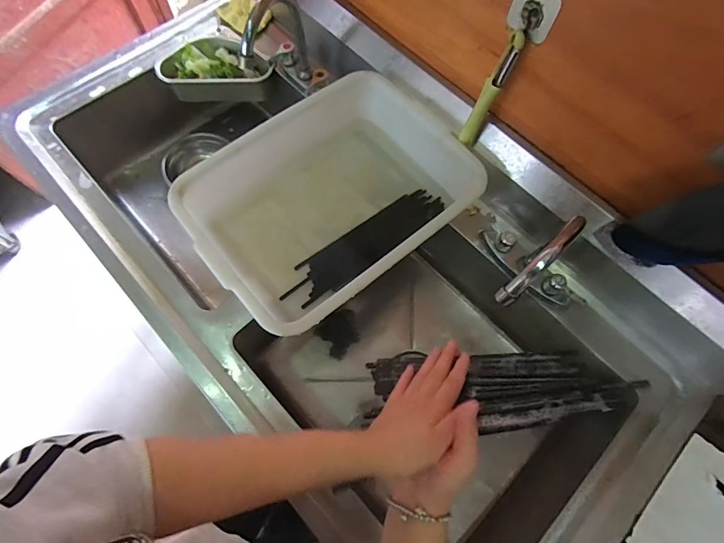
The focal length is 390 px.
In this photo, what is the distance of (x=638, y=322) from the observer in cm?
62.6

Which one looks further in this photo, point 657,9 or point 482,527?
point 482,527

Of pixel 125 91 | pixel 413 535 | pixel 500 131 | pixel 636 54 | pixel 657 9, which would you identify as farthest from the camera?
pixel 125 91

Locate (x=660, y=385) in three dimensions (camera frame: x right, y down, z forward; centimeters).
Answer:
(44.9, 17.1, 59.0)

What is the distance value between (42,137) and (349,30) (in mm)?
570

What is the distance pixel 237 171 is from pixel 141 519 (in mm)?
462

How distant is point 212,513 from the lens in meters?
0.318

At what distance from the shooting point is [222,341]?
590 millimetres

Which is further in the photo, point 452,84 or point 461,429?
point 452,84

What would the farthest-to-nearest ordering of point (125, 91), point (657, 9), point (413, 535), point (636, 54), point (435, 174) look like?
1. point (125, 91)
2. point (435, 174)
3. point (636, 54)
4. point (657, 9)
5. point (413, 535)

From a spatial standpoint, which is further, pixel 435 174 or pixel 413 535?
pixel 435 174

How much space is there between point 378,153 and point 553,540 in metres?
0.626

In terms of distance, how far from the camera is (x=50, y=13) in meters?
1.104

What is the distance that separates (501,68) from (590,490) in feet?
1.893

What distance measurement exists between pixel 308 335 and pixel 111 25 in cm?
132.4

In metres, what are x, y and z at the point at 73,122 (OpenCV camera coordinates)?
(-0.530, -0.274, 0.722)

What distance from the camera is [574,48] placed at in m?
0.463

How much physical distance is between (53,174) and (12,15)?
0.766m

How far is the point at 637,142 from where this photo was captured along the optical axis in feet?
1.583

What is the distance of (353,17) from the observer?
689 millimetres

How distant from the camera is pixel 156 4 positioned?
1.423 meters

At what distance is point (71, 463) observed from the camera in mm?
265

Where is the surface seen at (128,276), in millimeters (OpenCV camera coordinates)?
(-364, 8, 610)
